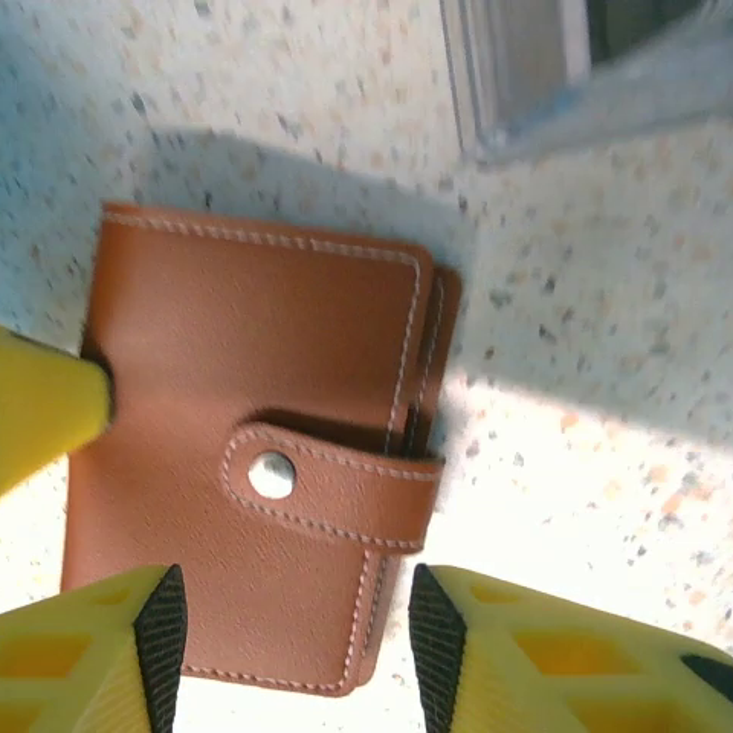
Need to know how long the card holder is before moving on. ~10.6 centimeters
Can I get the width of the card holder? ~7.5 centimeters
